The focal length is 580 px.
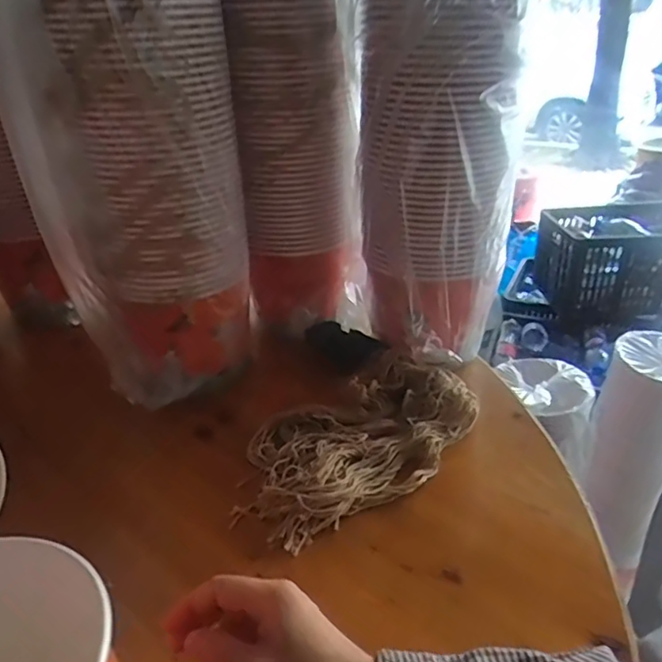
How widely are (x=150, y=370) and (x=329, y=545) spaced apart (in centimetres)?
31.4

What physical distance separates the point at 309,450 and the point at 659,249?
1454 mm

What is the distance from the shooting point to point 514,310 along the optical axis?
1.823 m

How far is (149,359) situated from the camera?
2.219 ft

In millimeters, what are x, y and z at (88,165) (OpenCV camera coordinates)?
(-228, -156, 558)

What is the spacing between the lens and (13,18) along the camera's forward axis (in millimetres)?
498

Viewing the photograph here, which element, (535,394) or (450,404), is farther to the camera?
(535,394)

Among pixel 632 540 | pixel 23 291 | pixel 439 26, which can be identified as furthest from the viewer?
pixel 632 540

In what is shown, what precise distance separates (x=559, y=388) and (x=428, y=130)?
556 millimetres

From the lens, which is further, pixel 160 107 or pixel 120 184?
pixel 120 184

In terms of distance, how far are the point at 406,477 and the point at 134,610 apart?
10.10 inches

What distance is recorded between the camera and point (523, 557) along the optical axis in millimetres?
469

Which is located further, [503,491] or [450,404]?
[450,404]

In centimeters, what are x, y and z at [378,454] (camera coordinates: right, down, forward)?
(4.6, 12.1, 56.4)

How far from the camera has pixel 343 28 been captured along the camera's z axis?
1.869ft

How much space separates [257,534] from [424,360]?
290 millimetres

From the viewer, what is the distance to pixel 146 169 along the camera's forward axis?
553 mm

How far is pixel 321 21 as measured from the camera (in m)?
0.584

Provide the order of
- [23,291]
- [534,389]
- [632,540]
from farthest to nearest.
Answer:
1. [632,540]
2. [534,389]
3. [23,291]

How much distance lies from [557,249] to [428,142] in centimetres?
124.1

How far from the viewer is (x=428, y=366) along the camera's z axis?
69.4 centimetres

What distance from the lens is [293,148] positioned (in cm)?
64.5

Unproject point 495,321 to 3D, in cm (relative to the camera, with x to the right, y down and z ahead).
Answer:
(53.5, -2.9, 187.3)
